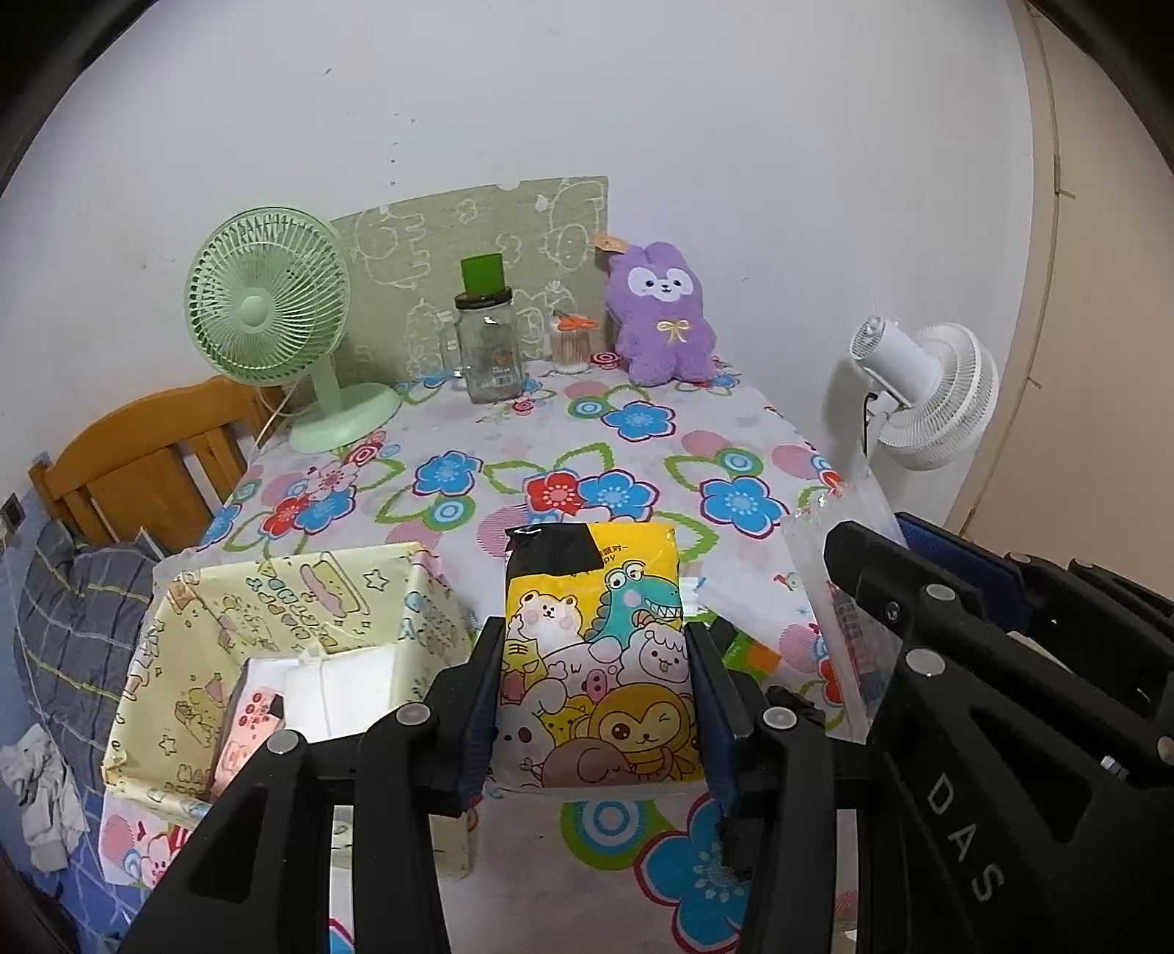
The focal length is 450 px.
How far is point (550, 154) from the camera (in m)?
0.480
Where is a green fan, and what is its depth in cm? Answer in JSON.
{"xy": [266, 296], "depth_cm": 33.4}
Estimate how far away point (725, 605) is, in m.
0.301
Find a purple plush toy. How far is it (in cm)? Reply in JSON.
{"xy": [666, 339], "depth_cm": 54.5}
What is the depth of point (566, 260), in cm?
58.9
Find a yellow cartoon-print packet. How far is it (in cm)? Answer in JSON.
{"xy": [596, 690], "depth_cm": 9.5}
